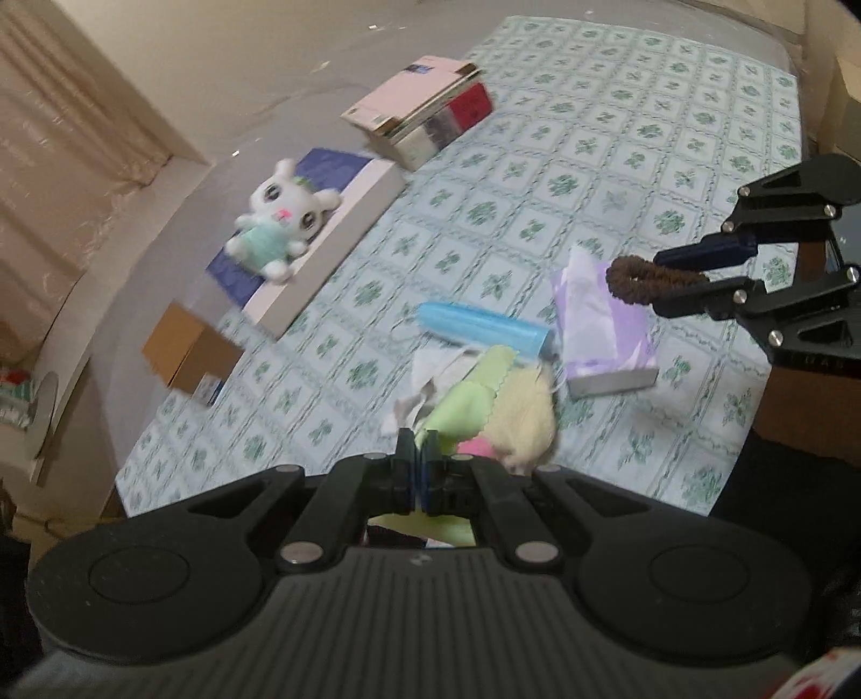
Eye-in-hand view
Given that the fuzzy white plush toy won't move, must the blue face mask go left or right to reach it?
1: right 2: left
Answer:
2
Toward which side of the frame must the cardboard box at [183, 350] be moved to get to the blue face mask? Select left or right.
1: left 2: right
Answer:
2
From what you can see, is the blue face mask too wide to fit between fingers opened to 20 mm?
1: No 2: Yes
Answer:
2
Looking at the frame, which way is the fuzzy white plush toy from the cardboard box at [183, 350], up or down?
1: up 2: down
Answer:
1
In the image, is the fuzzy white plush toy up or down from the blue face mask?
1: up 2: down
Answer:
1
